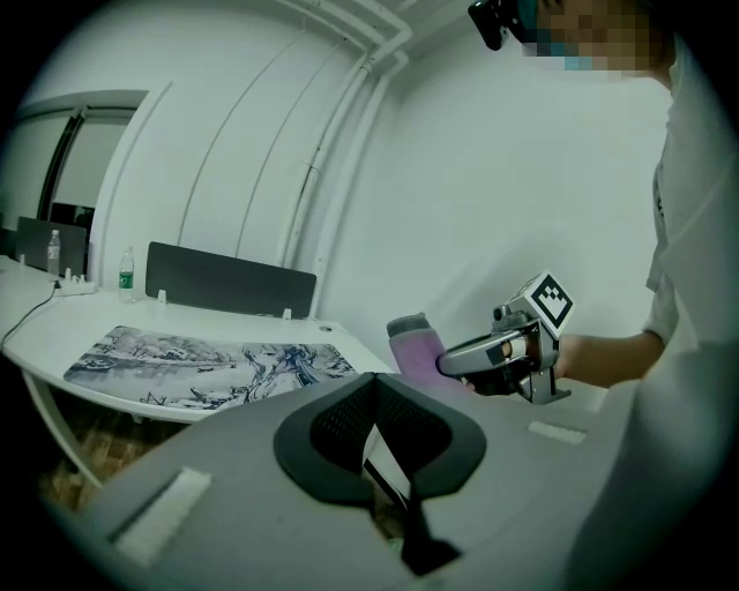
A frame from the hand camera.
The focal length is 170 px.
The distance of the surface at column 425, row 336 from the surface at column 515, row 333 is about 0.107 meters.
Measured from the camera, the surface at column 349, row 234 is 1.016 meters away.
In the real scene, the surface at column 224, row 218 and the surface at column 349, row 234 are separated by 0.681 meters, point to point.
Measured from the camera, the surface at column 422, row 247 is 0.700 meters away.
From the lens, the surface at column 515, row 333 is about 0.163 meters away.
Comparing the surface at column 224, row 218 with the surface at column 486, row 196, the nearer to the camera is the surface at column 486, row 196.
